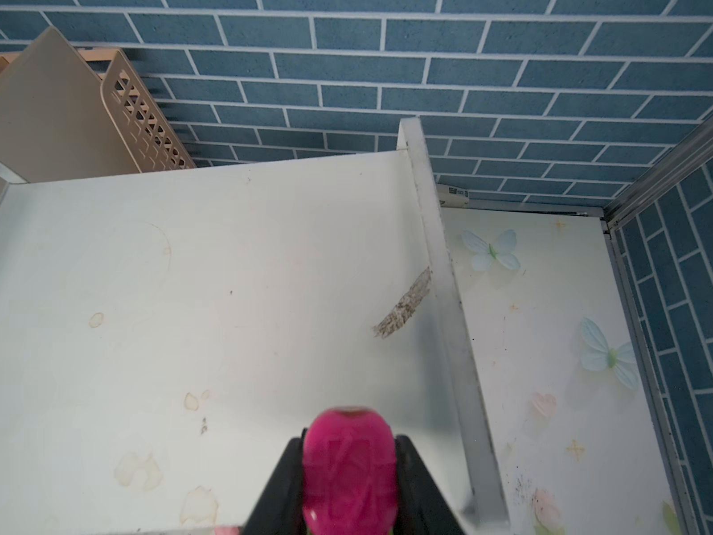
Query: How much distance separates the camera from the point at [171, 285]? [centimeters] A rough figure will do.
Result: Around 18 cm.
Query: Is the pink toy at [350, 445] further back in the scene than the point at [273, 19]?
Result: Nope.
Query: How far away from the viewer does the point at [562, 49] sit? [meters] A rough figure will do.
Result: Around 0.40 m.
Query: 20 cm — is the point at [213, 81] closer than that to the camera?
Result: Nope.
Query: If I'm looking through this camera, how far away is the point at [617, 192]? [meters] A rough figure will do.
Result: Around 0.59 m.
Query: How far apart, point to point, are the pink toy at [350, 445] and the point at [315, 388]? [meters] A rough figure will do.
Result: Around 0.08 m.
